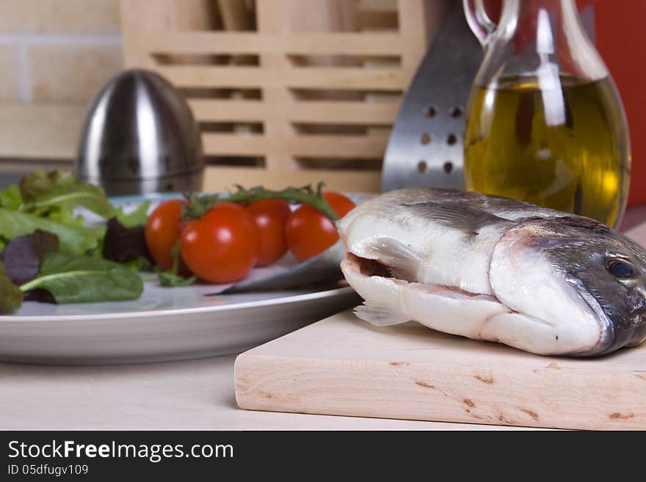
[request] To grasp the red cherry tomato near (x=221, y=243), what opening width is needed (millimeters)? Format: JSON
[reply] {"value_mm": 31}
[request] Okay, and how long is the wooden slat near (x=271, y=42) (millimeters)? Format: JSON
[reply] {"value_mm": 165}
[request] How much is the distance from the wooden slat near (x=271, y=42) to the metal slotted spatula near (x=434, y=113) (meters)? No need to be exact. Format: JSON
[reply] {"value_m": 0.14}
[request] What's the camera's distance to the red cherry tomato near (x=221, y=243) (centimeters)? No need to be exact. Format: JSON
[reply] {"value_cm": 65}
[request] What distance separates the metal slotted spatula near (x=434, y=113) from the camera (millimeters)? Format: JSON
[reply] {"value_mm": 819}
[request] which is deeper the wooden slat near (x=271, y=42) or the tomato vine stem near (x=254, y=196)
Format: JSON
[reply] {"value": "wooden slat"}
